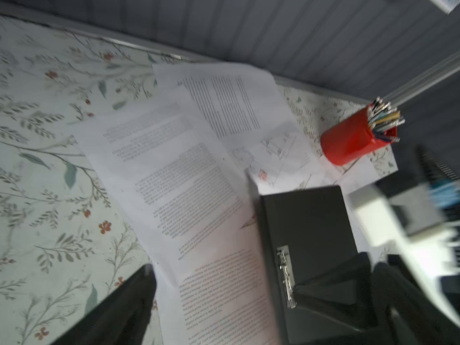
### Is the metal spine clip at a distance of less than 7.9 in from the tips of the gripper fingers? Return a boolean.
False

